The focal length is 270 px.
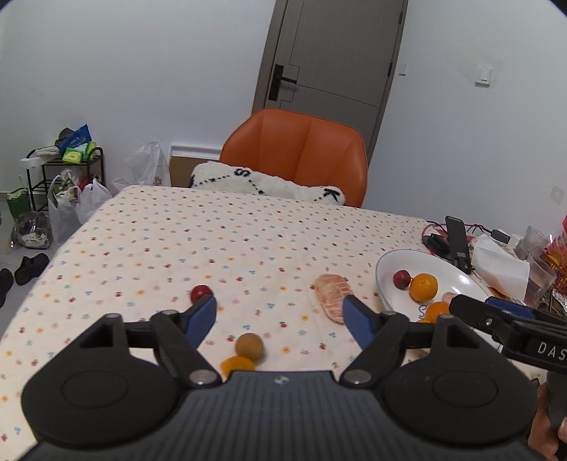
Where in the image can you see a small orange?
(237, 365)

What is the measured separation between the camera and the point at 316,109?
5.068 feet

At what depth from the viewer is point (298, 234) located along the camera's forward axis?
419mm

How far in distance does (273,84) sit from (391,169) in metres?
0.899

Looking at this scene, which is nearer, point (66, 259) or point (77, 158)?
point (66, 259)

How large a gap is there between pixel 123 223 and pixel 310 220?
315mm

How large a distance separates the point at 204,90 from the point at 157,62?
37.6 cm

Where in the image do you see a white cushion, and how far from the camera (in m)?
(269,182), 0.764 m

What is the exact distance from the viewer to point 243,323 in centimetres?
24.8

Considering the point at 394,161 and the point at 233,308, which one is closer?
the point at 233,308

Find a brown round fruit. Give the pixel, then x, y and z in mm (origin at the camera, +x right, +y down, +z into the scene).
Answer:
(250, 347), at (-26, 90, 202)

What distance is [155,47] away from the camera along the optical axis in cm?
116.1

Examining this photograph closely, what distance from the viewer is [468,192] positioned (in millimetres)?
933

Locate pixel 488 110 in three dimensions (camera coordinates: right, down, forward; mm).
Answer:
(889, -545, 771)

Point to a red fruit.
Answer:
(200, 292)

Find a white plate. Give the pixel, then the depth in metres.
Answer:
(386, 264), 0.331 metres

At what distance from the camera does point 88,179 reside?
130.9cm

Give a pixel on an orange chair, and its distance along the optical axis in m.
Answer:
(297, 159), 0.842 m

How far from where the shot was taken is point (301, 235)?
0.419m

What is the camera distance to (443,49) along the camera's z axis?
37.61 inches

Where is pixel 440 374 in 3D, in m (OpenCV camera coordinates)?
(0.042, 0.036, 0.053)

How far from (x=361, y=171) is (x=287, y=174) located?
24.6 cm

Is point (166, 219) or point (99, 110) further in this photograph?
point (99, 110)
